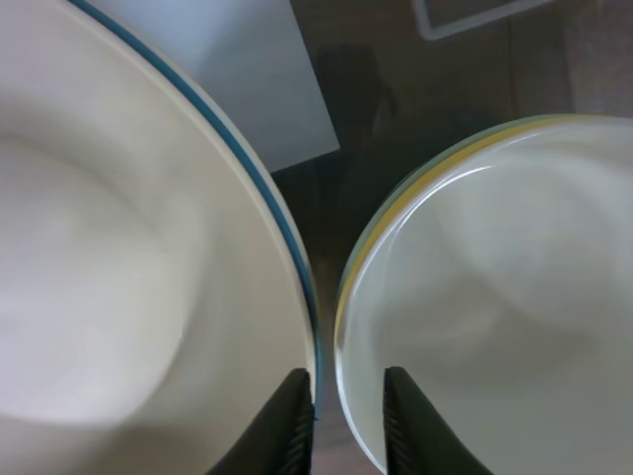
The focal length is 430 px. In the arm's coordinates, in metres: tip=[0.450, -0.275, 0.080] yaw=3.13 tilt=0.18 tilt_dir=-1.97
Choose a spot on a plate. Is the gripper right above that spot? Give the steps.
Plate: at (103, 205)
Spot straight below the gripper: (337, 263)
Gap right in the image ≈ -0.073 m
Gap up in the image ≈ 0.030 m
Image right, in the arm's axes = (cos(yaw), sin(yaw)) = (cos(3.13), sin(3.13)) = (-1.000, 0.012)
Image up, in the arm's axes = (-sin(yaw), cos(yaw)) = (-0.012, -1.000)
Move = gap right * image right + gap up * image up = -0.073 * (-1.000, 0.012) + 0.030 * (-0.012, -1.000) = (0.073, -0.031) m
Target = tip + move = (0.450, -0.275) + (0.073, -0.031) = (0.523, -0.306) m
Distance to move = sqrt(0.073^2 + (-0.031)^2) = 0.079 m
Lined up (within 0.02 m)? 0.079 >= 0.02, so no
